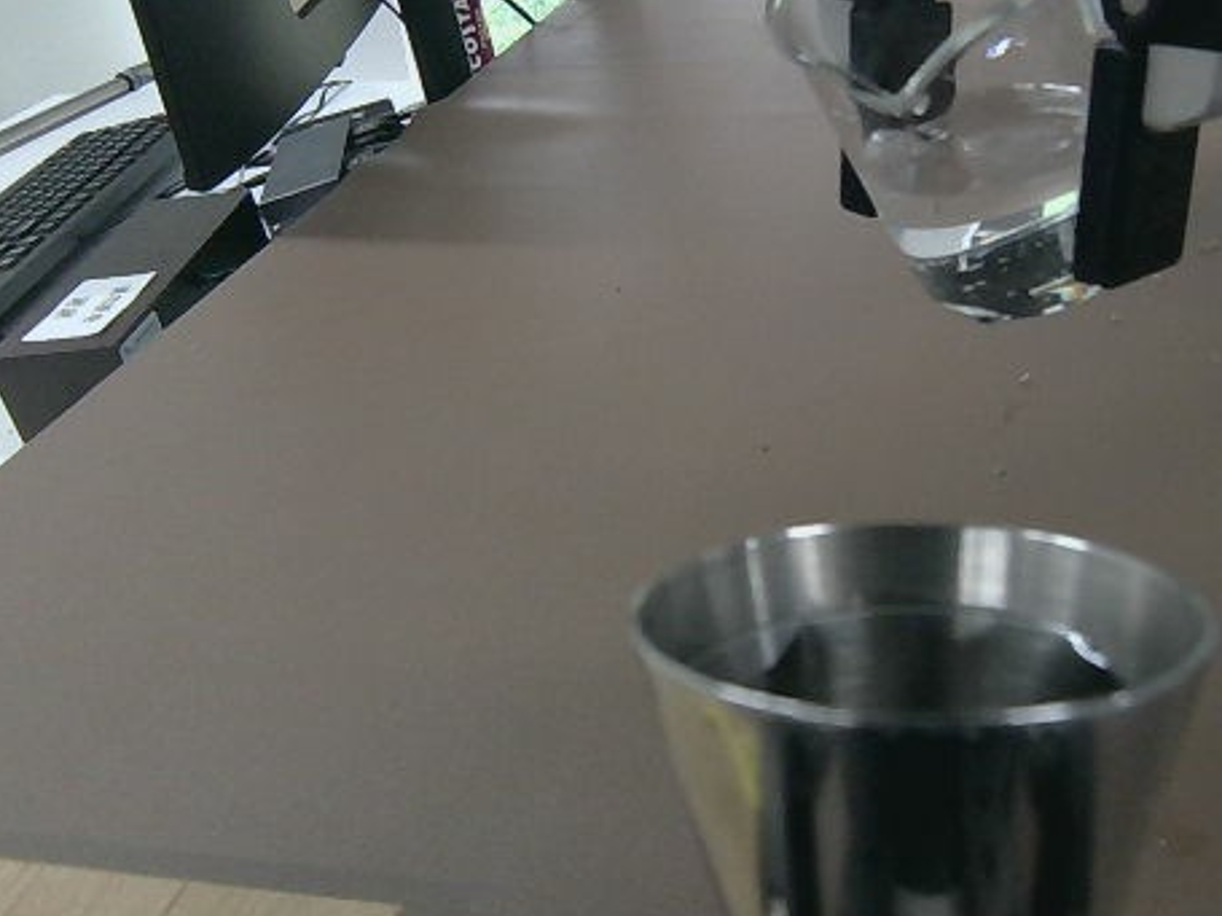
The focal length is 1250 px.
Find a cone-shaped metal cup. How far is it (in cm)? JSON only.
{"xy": [919, 718], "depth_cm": 8.9}
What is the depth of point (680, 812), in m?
0.354
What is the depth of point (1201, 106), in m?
0.170
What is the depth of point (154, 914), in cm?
32.1
